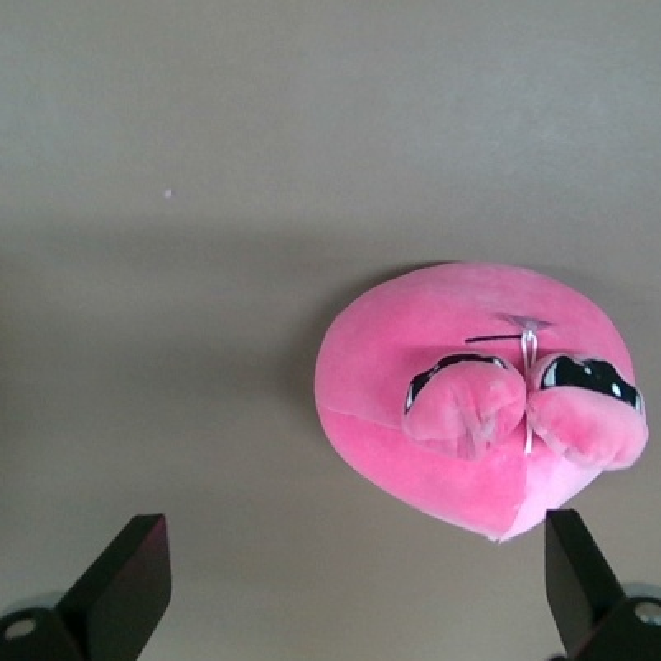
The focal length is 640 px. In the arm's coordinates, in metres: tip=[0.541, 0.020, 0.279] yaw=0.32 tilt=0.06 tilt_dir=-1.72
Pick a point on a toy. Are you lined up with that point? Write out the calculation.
Toy: pixel (478, 394)
Spot straight below the gripper: (384, 351)
Error right in the image ≈ 0.041 m
Error up in the image ≈ 0.001 m
Image right, in the arm's axes = (cos(yaw), sin(yaw)) = (cos(0.32), sin(0.32)) = (0.949, 0.315)
Image up, in the arm's axes = (-sin(yaw), cos(yaw)) = (-0.315, 0.949)
Move = error right × image right + error up × image up = 0.041 × (0.949, 0.315) + 0.001 × (-0.315, 0.949) = (0.039, 0.014) m
Goal = tip + move = (0.541, 0.020) + (0.039, 0.014) = (0.580, 0.034) m
Distance to move = √(0.039² + 0.014²) = 0.041 m
Lined up (within 0.02 m)? 0.041 ≥ 0.02, so no
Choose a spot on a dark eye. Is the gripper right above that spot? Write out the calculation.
Dark eye: pixel (590, 375)
Spot straight below the gripper: (384, 351)
Error right in the image ≈ 0.093 m
Error up in the image ≈ 0.002 m
Image right, in the arm's axes = (cos(yaw), sin(yaw)) = (cos(0.32), sin(0.32)) = (0.949, 0.315)
Image up, in the arm's axes = (-sin(yaw), cos(yaw)) = (-0.315, 0.949)
Move = error right × image right + error up × image up = 0.093 × (0.949, 0.315) + 0.002 × (-0.315, 0.949) = (0.088, 0.031) m
Goal = tip + move = (0.541, 0.020) + (0.088, 0.031) = (0.629, 0.051) m
Distance to move = √(0.088² + 0.031²) = 0.093 m
Lined up (within 0.02 m)? 0.093 ≥ 0.02, so no
